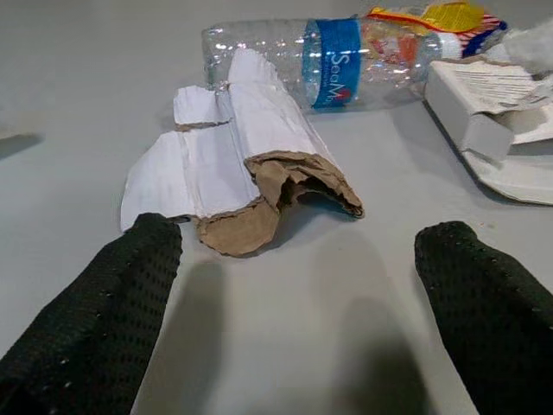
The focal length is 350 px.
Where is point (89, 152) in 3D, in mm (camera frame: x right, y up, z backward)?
(-100, 28, -187)

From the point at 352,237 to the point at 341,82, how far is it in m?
0.108

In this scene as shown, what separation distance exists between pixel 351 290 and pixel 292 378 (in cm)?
3.6

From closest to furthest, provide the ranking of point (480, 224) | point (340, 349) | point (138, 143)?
point (340, 349) → point (480, 224) → point (138, 143)

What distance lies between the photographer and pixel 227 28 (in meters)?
0.202

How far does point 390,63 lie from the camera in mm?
211

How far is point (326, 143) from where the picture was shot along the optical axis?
189 mm

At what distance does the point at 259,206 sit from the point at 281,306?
41mm

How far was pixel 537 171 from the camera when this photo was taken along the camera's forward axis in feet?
0.521

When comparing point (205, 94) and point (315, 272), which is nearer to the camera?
point (315, 272)

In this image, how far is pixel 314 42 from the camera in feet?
0.641

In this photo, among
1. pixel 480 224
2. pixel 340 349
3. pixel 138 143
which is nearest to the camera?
pixel 340 349

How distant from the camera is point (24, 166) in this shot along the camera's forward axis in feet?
0.585

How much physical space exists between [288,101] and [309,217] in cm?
5.5

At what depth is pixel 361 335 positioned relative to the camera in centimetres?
10.9

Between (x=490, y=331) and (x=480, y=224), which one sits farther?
(x=480, y=224)

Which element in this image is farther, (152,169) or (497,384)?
(152,169)

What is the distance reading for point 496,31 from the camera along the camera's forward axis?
0.840 ft

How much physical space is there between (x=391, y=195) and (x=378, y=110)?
0.270 feet

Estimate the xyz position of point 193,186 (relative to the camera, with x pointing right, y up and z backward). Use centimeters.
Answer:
(-3.6, 0.8, -15.1)

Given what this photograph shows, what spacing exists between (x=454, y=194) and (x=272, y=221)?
8.6 cm

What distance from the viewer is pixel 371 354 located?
4.12 inches

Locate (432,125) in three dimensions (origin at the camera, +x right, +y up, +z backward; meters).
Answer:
(0.090, 0.045, -0.201)
